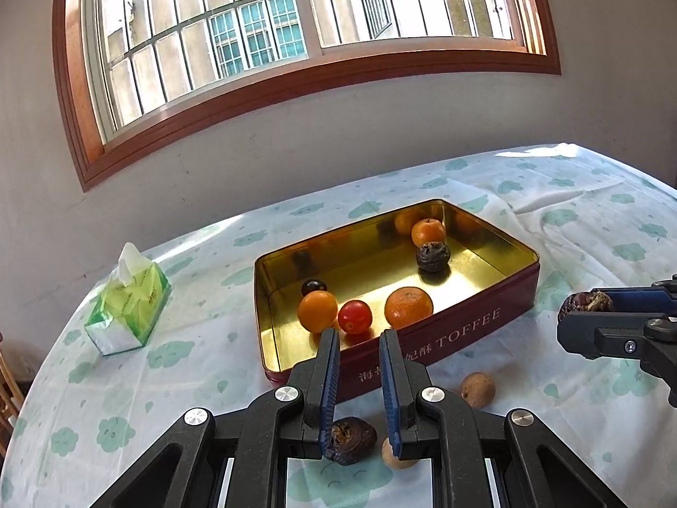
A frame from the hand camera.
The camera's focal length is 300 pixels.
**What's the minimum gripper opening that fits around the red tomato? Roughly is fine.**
3 cm

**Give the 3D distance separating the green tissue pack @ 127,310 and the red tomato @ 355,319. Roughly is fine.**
28 cm

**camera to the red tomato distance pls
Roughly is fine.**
25 cm

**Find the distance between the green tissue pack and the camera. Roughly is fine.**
28 cm

